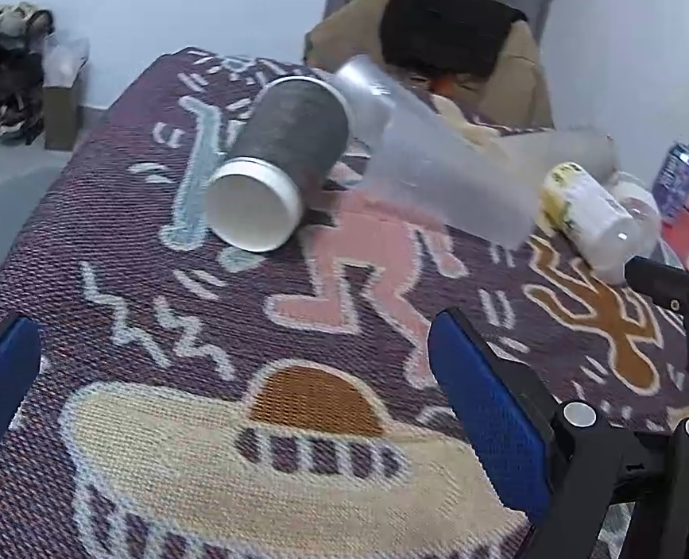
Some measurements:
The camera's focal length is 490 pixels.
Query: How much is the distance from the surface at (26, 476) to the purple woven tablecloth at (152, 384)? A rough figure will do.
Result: 8 cm
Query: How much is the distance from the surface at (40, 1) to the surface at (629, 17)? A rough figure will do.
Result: 212 cm
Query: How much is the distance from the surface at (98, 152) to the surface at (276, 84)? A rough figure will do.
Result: 15 cm
